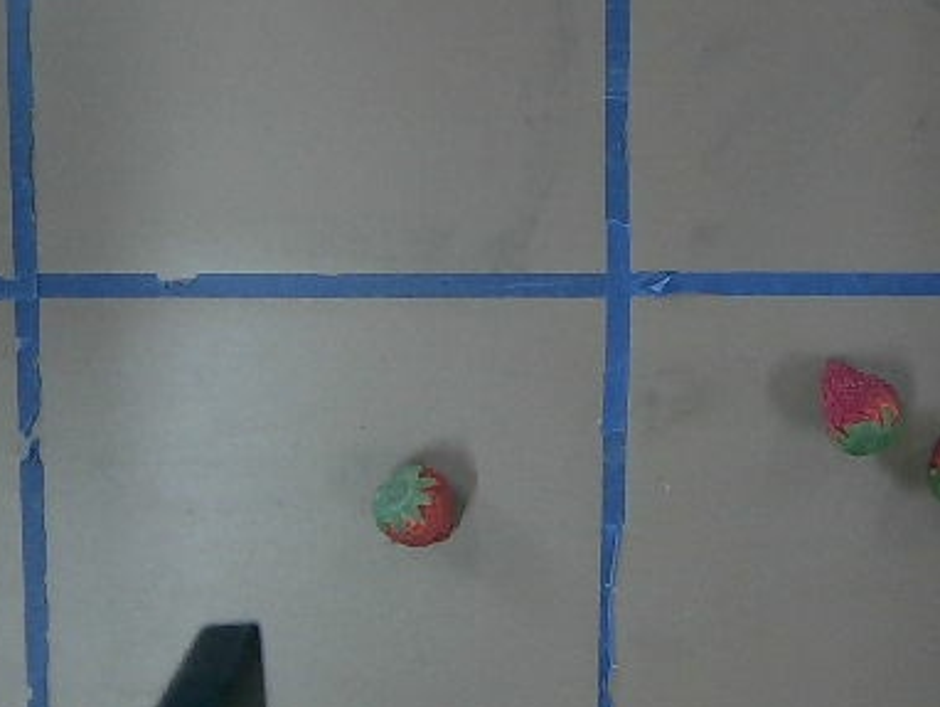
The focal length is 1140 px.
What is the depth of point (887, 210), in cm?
46.4
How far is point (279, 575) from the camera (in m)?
0.477
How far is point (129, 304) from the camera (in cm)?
46.6
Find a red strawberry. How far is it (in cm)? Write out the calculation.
Location: (862, 402)
Endpoints: (862, 373), (862, 454)
Size in the image = 454 - 373 = 81 px
Physical size ≈ 3.2 cm
Distance = focal length * physical size / size in the image = 1140 * 3.2 / 81 = 45.0 cm
